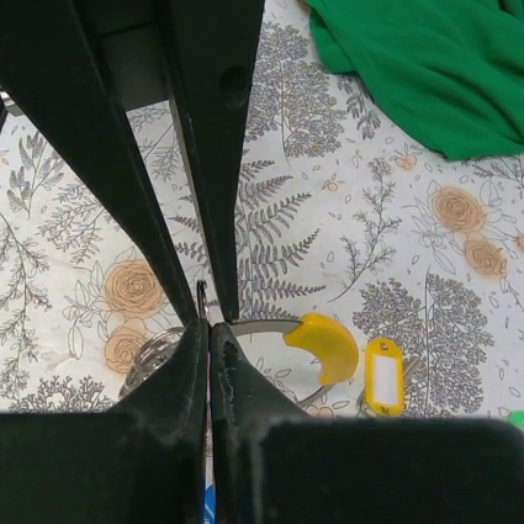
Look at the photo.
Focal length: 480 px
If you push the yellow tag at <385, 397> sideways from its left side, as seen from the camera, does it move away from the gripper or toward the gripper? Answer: away from the gripper
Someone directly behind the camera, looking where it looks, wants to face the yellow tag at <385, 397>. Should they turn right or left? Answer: right
